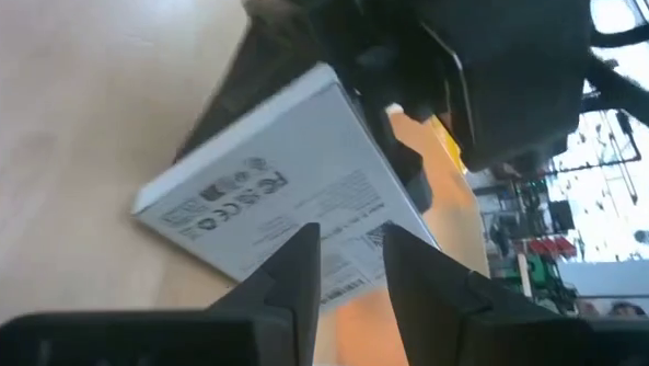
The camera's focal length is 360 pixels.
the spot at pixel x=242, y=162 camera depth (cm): 12.0
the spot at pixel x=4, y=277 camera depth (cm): 9.4
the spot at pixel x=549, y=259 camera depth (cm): 299.1
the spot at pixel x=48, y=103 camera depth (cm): 11.2
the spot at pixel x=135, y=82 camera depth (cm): 14.0
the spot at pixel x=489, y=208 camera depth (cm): 360.9
